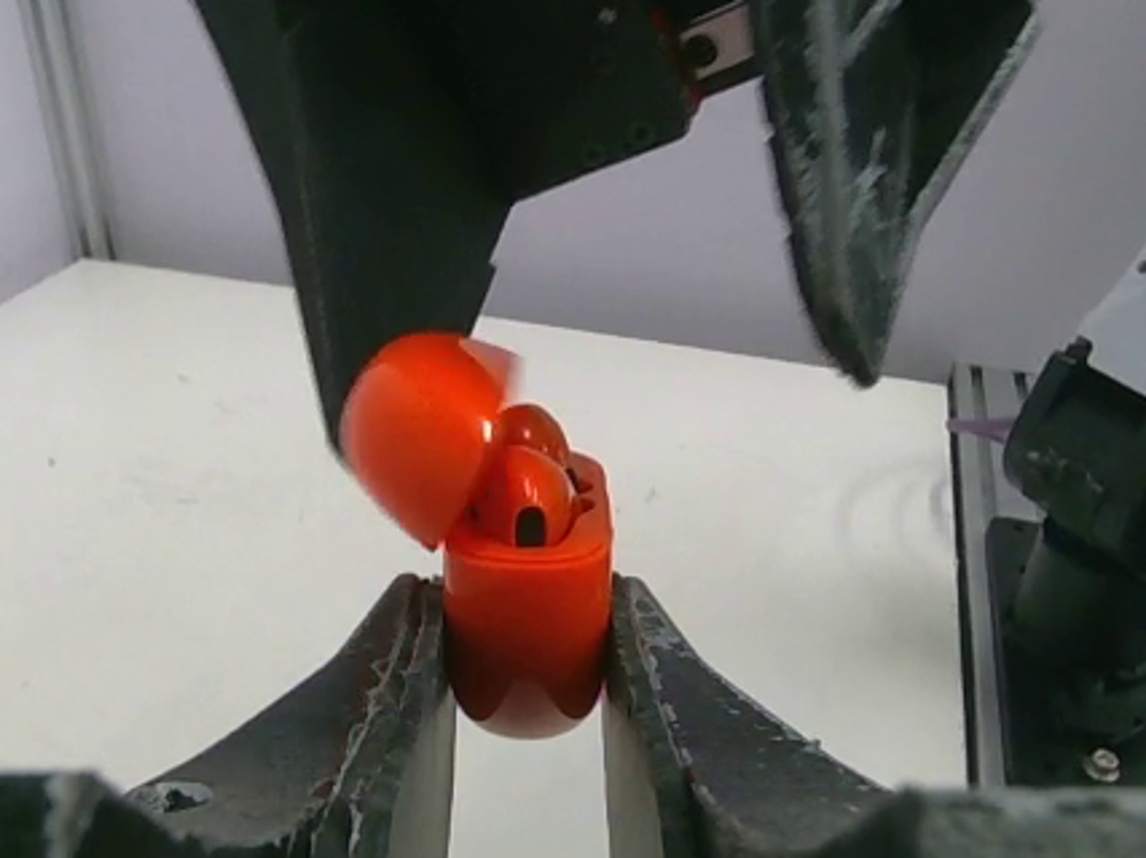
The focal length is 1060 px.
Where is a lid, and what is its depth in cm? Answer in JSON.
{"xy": [417, 430], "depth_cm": 11.8}
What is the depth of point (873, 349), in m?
0.113
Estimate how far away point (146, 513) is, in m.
0.579
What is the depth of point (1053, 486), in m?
0.439
